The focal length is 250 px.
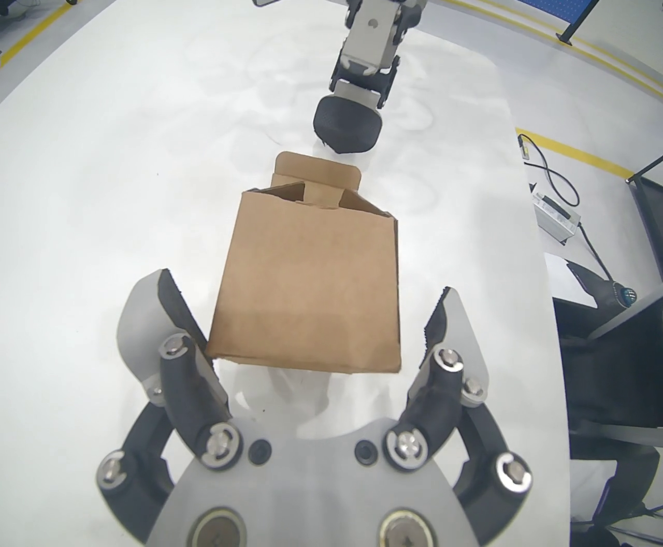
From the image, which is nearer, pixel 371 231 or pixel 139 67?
pixel 371 231

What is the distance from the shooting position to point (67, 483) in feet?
0.416

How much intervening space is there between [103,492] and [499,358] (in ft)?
0.826

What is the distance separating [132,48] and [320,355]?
1.355 feet

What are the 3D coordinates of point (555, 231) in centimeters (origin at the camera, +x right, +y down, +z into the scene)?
(102.4, -20.0, 100.8)

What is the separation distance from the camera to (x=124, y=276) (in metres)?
0.178

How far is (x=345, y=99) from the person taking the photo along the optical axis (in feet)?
0.658

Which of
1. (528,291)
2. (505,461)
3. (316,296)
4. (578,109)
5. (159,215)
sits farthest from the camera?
(578,109)

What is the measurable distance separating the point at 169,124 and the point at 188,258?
150mm

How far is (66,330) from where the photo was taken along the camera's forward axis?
0.518 ft

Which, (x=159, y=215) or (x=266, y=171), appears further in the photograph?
(x=266, y=171)

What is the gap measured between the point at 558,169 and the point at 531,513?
1.666 meters

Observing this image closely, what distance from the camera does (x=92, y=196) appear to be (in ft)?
0.642

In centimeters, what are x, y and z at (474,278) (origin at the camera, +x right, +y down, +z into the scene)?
(14.6, 0.1, 22.5)

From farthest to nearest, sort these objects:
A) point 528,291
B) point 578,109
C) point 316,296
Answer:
point 578,109 → point 528,291 → point 316,296

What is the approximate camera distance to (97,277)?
17.4 centimetres

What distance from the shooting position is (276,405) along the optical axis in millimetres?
163

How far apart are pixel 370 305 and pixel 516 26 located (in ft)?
10.734

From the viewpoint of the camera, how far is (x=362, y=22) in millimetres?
134

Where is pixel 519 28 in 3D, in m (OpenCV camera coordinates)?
(1.739, -2.136, 1.863)

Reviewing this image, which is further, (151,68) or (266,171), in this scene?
(151,68)

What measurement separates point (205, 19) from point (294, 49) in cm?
13.2

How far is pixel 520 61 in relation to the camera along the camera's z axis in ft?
5.304
